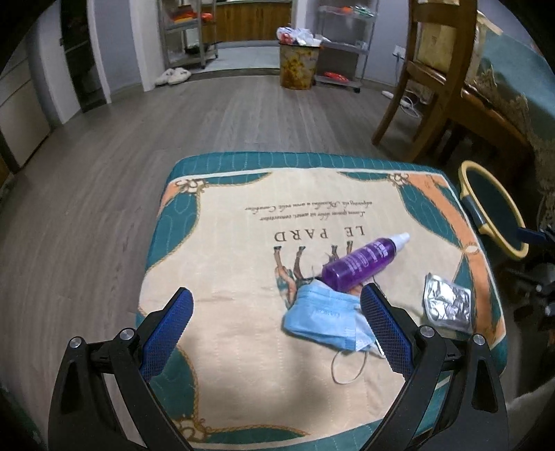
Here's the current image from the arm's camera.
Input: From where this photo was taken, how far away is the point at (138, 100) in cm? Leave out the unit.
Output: 104.9
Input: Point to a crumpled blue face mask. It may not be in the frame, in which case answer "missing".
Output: (323, 319)
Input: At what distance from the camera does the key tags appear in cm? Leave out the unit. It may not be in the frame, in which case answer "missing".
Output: missing
